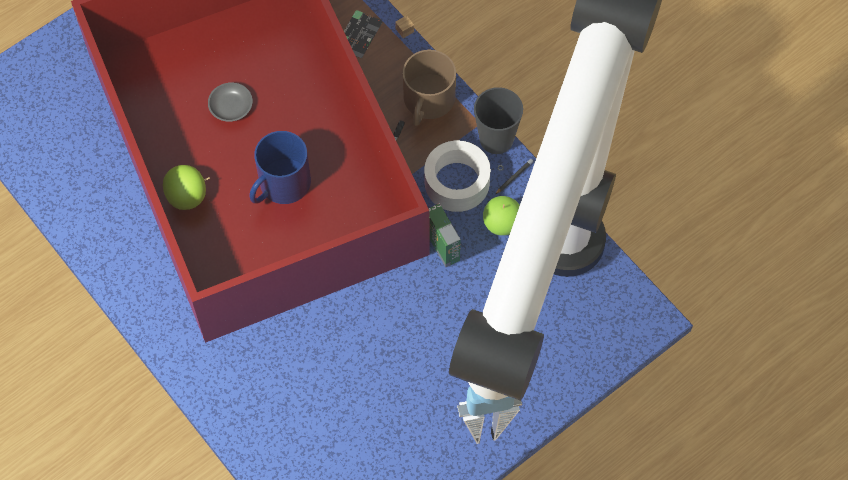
Input: Please estimate how far the point at (683, 178) lies from the mug at (281, 168).
Options: 127 cm | 237 cm | 68 cm
Output: 127 cm
Input: how far is the cup at (497, 118) from the point at (114, 340) in real life
Options: 57 cm | 120 cm
Output: 120 cm
Input: Tell me by how much the point at (114, 340) is farther from the camera than the mug at (281, 168).
Options: 57 cm | 80 cm | 162 cm | 114 cm
Output: 80 cm
Input: Compute the norm of the vector from the point at (637, 252) to the point at (438, 144).
Options: 21 cm | 215 cm | 99 cm | 45 cm
Output: 99 cm
Input: Range to the point at (683, 178)?
Options: 250 cm | 156 cm | 98 cm | 399 cm
Output: 399 cm
Input: Give me the range from the camera to the cup at (497, 118).
Options: 215 cm | 305 cm
Output: 305 cm
Input: In this picture, how far from the camera is the point at (64, 173)?
Options: 138 cm | 303 cm
Output: 303 cm
